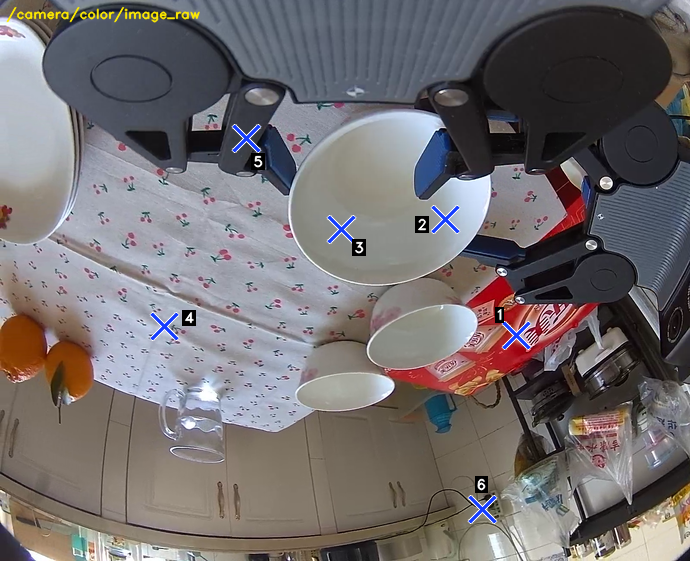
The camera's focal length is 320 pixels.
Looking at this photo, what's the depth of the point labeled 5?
Close to 3.0 inches.

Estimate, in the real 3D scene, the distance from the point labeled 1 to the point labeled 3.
approx 17.9 inches

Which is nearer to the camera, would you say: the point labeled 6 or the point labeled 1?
the point labeled 1

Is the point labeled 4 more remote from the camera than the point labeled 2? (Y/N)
Y

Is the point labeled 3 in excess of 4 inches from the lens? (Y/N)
Y

